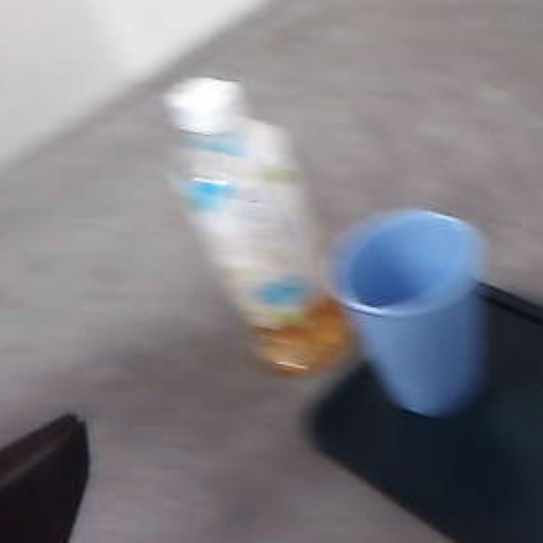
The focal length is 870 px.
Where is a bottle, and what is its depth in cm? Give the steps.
Pixel: (236, 178)
Edge pixels: (203, 240), (307, 207)
Size in pixels = sqrt((307 - 203)^2 + (240 - 207)^2) = 109 px
Real size ≈ 6.6 cm
Distance from the camera = focal length * real size / size in pixels = 870 * 6.6 / 109 = 52.7 cm
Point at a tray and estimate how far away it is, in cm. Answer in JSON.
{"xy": [495, 475], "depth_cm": 49.3}
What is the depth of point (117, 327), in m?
0.668
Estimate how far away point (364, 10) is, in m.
0.982
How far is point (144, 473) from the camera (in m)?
0.556
